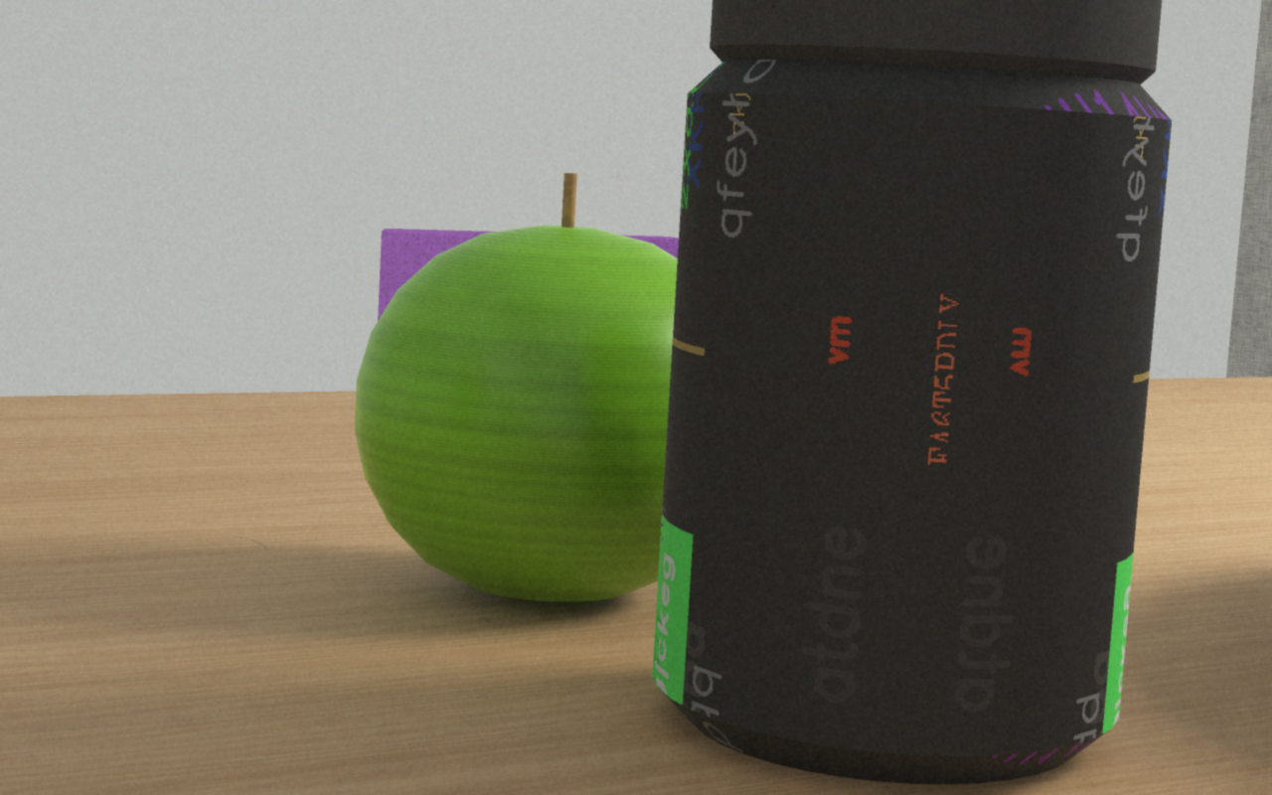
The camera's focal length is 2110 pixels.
Is the jar at (910, 382) nearer than 0.13 metres to the camera or not? Reply YES or NO.
NO.
What distance is pixel (743, 10) from the camera at? In m, please. Round it. Tell me briefly.
0.30 metres, roughly.
What is the depth value of pixel (917, 118)? In m, please. Round it. Tell me briefly.
0.28 metres or so.
How far does pixel (92, 535) lie from the point of view of this shot? In m, please. Round it. Tell me briefly.
Maybe 0.44 metres.
How far into the scene is pixel (654, 418), counting from the camera? In m, please. Round it. Tell me briefly.
The camera is 0.37 metres from pixel (654, 418).
